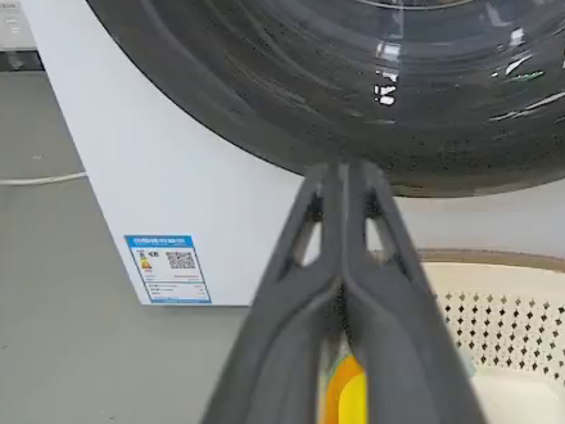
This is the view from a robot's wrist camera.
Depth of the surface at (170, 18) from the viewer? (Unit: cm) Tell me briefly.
It's 42.8 centimetres away.
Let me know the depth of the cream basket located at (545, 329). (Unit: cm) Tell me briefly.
Roughly 57.7 centimetres from the viewpoint.
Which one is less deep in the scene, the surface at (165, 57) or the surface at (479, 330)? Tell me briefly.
The nearer one is the surface at (165, 57).
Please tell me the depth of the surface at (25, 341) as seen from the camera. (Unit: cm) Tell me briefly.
76.3 centimetres from the camera.
